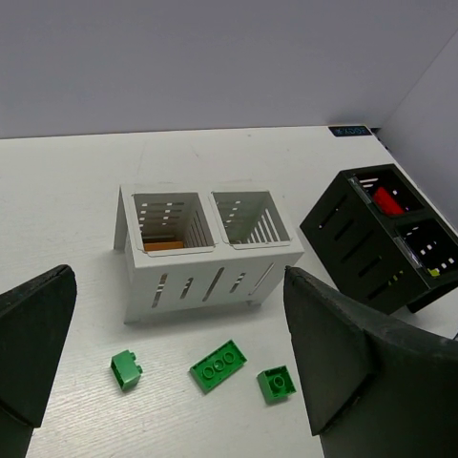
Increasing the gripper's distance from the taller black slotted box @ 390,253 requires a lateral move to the left.
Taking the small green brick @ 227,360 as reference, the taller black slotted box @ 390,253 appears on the right side in the photo.
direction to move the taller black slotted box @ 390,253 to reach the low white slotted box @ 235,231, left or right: left
